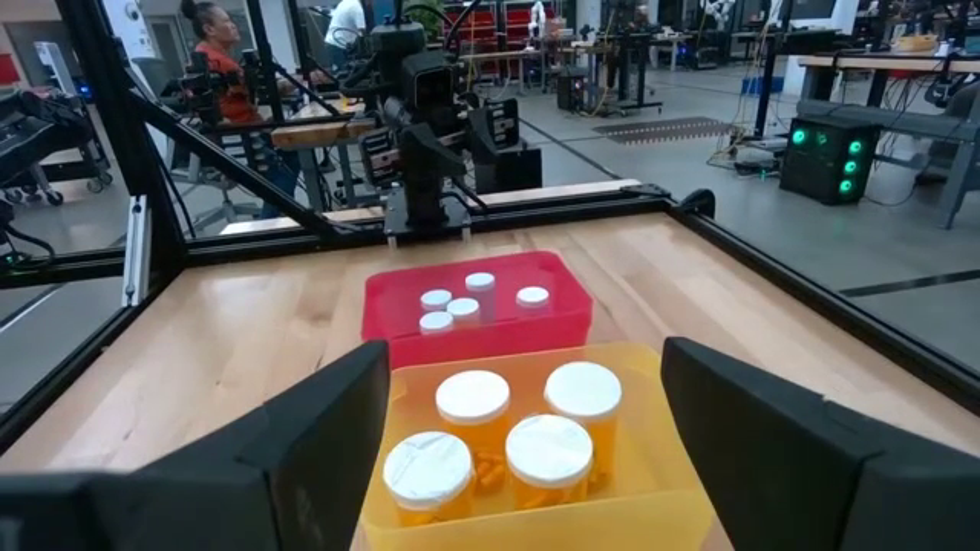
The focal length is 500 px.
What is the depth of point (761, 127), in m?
3.888
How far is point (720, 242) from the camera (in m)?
0.641
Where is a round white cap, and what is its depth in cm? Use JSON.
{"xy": [475, 391], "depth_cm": 30.6}
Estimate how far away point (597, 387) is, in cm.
29.7
